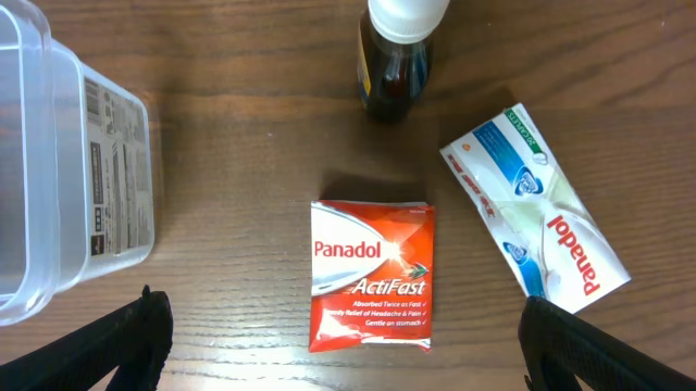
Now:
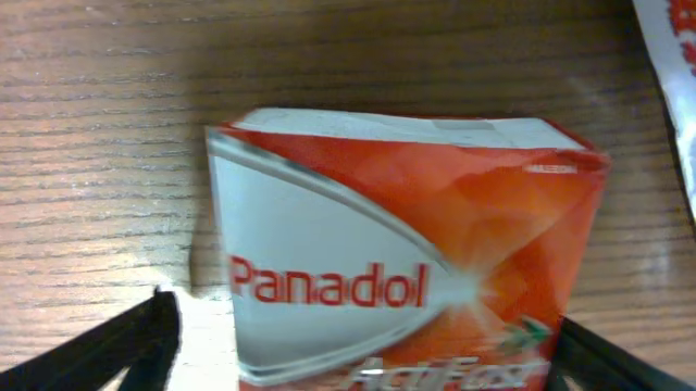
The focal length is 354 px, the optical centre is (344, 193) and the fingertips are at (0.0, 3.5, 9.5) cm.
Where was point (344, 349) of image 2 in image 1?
[353, 275]
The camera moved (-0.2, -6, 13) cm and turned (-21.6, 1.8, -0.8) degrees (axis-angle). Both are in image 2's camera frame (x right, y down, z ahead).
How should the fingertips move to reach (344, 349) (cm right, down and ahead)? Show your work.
Match in image 1: (353, 275)
Lens distortion: small
Without the rotation = (353, 275) rotated by (21.6, -1.8, 0.8) degrees = (341, 140)
Disparity in y = 140 − 349 = -209 px
Pixels from centre = 140 − 193 = -53 px
Depth = (focal length × move down − pixels from centre × move ahead) ÷ disparity = (354 × (-6) − (-53) × 13) ÷ (-209) = (-2124 − (-689)) ÷ (-209) = -1435 ÷ (-209) = 6.9 cm
Right of the camera = (x − centre x) × depth ÷ focal length = (344 − 344) × 6.9 ÷ 354 = 0.0 cm
Down from the camera = (y − centre y) × depth ÷ focal length = (349 − 193) × 6.9 ÷ 354 = 3.0 cm
From the fingertips = (right, down, depth) − fingertips = (0.0, 3.0, 6.9) − (0.0, 3.5, 9.5) = (0.0, -0.5, -2.6) cm
Between the fingers? maybe
